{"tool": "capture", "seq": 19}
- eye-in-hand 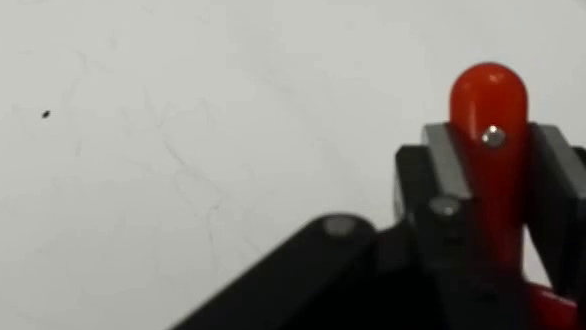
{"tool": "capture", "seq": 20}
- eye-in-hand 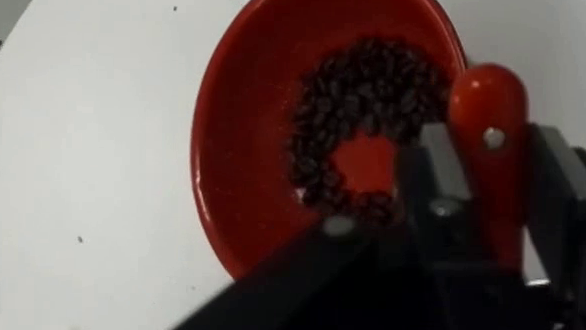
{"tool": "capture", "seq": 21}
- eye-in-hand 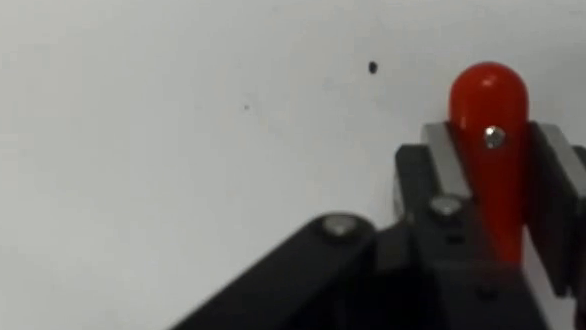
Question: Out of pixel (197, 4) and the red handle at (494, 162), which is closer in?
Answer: red handle at (494, 162)

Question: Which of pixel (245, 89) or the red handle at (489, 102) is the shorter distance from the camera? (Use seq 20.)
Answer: red handle at (489, 102)

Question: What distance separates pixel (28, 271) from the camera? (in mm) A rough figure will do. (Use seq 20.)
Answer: 590

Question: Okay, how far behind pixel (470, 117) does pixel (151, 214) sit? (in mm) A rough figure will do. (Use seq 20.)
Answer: 340

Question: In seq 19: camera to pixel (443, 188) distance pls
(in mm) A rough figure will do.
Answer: 139

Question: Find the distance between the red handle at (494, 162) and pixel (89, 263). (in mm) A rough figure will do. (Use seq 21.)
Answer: 115

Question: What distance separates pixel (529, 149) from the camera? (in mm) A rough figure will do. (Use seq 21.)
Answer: 157

